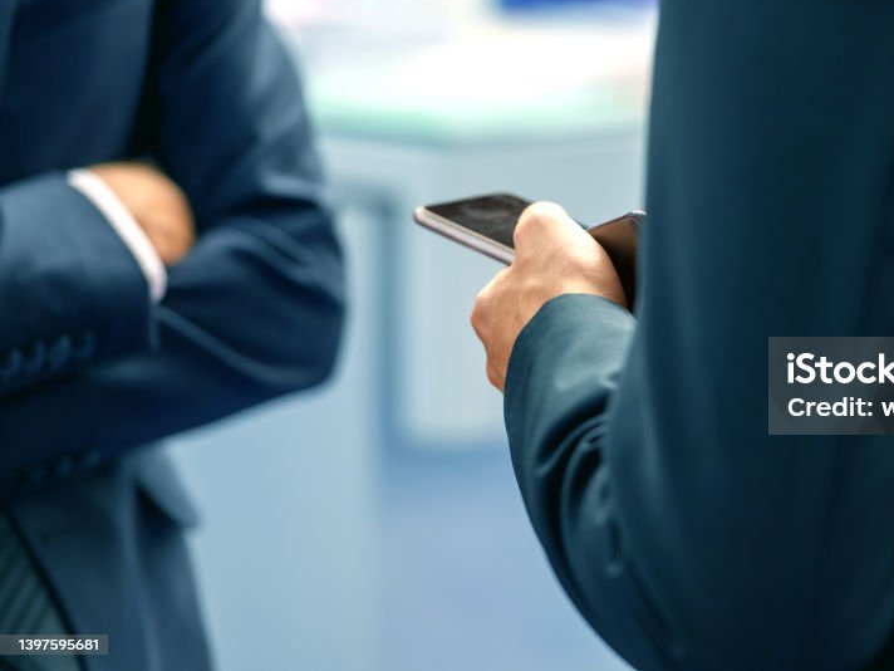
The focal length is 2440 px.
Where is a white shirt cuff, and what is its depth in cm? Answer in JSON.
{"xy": [122, 228], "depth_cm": 161.9}
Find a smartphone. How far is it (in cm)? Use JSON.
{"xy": [502, 218], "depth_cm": 140.7}
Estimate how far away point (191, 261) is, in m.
1.706
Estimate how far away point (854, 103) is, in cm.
108.5
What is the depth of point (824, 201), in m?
1.094
